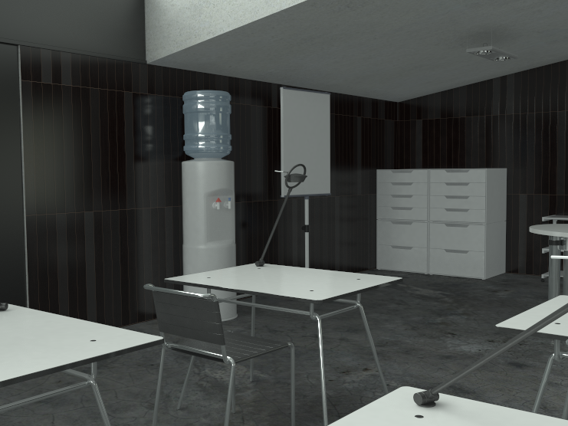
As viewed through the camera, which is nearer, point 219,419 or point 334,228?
point 219,419

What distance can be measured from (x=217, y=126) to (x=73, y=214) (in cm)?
127

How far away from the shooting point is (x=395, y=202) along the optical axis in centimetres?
778

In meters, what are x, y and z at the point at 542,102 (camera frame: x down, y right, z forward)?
(-1.18, 2.74, 7.34)

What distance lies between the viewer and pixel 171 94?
17.6 feet

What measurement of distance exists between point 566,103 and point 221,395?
5.33 metres

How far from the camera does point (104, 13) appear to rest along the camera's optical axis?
4.84 metres

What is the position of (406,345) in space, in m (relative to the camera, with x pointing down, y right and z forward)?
(0.88, 0.81, 4.53)

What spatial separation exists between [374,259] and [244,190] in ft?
8.18

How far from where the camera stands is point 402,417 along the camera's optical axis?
1.41m

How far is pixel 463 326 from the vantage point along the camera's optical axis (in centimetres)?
510

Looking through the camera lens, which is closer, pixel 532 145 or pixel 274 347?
pixel 274 347

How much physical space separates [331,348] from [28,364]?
9.44 ft

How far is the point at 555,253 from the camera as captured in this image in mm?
4674

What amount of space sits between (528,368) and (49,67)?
11.7 feet

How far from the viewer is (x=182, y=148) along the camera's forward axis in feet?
18.0

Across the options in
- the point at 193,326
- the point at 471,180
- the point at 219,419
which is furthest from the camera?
the point at 471,180

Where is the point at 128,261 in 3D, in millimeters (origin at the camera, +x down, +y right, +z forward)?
(366, -1170, 5069)

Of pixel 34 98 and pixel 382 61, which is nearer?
pixel 34 98

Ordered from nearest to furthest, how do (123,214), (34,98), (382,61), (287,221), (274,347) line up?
(274,347)
(34,98)
(123,214)
(382,61)
(287,221)

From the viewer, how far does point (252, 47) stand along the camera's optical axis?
16.8ft

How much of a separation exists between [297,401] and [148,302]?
2145 mm

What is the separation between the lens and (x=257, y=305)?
309cm
